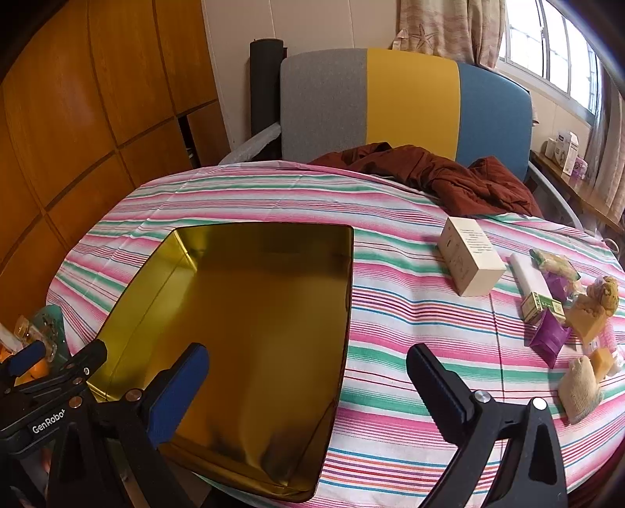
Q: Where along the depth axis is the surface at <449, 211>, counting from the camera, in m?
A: 0.369 m
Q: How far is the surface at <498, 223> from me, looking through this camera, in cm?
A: 34.7 cm
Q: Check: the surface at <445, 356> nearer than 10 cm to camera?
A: No
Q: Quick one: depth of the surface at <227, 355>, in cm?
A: 23.7 cm
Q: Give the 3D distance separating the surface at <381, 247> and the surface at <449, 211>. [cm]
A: 18.0 cm
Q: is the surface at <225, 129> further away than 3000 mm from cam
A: No
